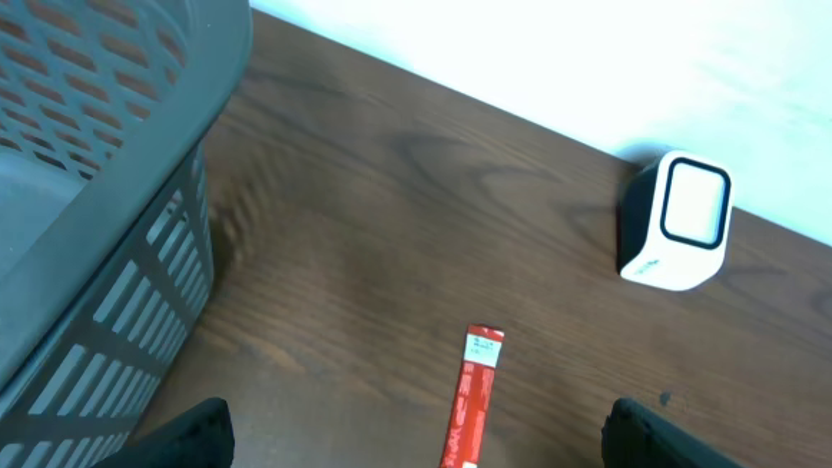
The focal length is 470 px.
Is the white barcode scanner closer to the right or left edge of the photo?
=> right
Suppose a robot drags the white barcode scanner a little to the right. Relative to the image, is that away from the centre or toward the centre?
=> away from the centre
